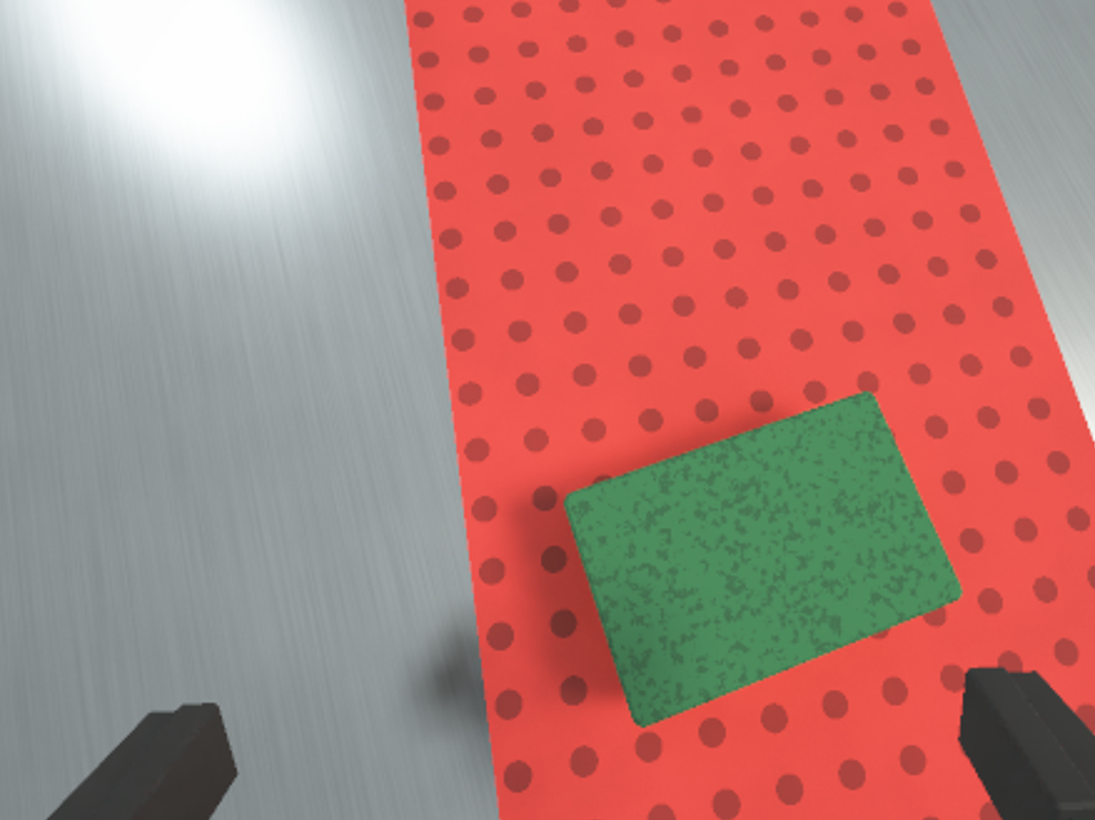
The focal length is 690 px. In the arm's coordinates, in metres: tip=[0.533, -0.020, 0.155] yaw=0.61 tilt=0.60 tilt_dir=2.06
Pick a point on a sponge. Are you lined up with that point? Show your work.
Sponge: at (757, 554)
Where the gripper would land, going straight down: (595, 646)
Offset right in the image ≈ 0.043 m
Offset up in the image ≈ 0.023 m
Image right, in the arm's axes = (cos(yaw), sin(yaw)) = (cos(0.61), sin(0.61)) = (0.820, 0.573)
Image up, in the arm's axes = (-sin(yaw), cos(yaw)) = (-0.573, 0.820)
Move = offset right × image right + offset up × image up = 0.043 × (0.820, 0.573) + 0.023 × (-0.573, 0.820) = (0.022, 0.043) m
Goal = tip + move = (0.533, -0.020) + (0.022, 0.043) = (0.555, 0.023) m
Distance to move = √(0.022² + 0.043²) = 0.048 m
Lined up (within 0.02 m)? 0.048 ≥ 0.02, so no
